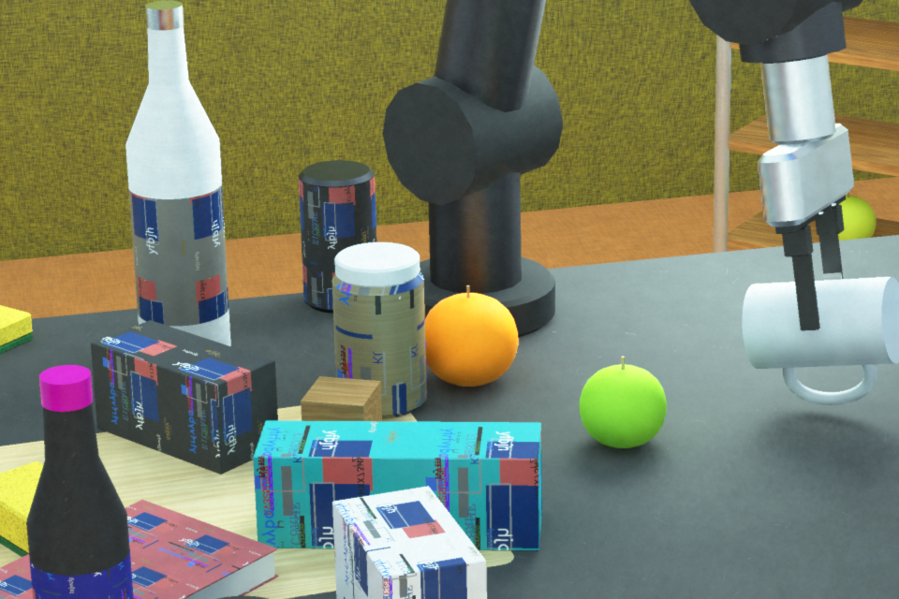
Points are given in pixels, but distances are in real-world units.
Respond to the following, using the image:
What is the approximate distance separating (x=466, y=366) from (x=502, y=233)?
16.9 centimetres

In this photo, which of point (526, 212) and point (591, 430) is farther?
point (526, 212)

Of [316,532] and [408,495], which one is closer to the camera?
[408,495]

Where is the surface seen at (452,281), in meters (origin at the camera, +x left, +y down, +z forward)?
(-0.003, -0.016, 2.139)

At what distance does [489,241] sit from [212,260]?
23.7cm

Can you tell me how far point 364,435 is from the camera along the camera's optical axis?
5.824 feet

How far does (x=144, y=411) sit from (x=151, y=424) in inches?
0.44

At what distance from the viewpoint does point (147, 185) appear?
2.03 metres

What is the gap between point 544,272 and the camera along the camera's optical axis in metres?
2.18

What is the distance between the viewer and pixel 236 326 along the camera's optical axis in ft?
7.14

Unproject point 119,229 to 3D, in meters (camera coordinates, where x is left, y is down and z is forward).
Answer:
(0.587, -0.124, 4.476)

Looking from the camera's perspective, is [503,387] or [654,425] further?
[503,387]

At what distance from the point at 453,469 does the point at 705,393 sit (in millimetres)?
344

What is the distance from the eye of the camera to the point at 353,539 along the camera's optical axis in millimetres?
1609

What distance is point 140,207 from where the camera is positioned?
6.703 feet

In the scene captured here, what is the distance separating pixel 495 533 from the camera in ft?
5.75

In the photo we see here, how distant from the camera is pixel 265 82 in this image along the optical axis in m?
4.44
